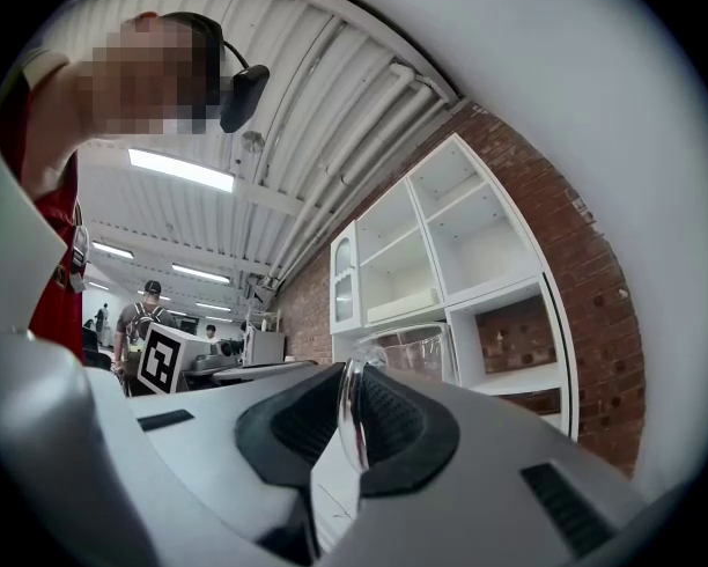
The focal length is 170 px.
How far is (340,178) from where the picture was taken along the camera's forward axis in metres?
1.442

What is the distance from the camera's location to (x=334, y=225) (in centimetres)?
200.3

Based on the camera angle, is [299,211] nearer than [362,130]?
No

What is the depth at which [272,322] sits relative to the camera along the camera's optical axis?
128.83 inches

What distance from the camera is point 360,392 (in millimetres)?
101

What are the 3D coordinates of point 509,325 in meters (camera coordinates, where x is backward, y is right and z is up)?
(-0.545, 0.609, -0.170)

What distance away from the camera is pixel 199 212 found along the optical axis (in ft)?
6.533

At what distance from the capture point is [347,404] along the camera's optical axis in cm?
9.8

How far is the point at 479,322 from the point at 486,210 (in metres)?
0.458

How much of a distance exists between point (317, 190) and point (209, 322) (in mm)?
5482

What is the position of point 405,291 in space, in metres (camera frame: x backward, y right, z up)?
(-0.942, 0.284, -0.042)

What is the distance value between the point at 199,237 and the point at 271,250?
140.6 centimetres

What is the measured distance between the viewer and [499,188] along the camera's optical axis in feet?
1.307

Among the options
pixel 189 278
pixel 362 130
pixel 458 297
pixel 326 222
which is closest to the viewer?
pixel 458 297

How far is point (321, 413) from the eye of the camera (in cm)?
7.9

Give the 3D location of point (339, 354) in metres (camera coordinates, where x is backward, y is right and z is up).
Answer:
(-0.995, -0.085, -0.423)

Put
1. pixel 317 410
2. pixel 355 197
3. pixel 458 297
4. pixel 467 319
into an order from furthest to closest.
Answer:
pixel 355 197 → pixel 467 319 → pixel 458 297 → pixel 317 410

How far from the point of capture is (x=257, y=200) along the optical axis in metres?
1.751

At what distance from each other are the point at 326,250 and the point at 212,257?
2.712 metres

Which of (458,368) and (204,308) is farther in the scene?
(204,308)

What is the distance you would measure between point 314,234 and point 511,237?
2026 millimetres

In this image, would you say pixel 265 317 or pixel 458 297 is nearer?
pixel 458 297

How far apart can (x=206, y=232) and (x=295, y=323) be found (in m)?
2.240
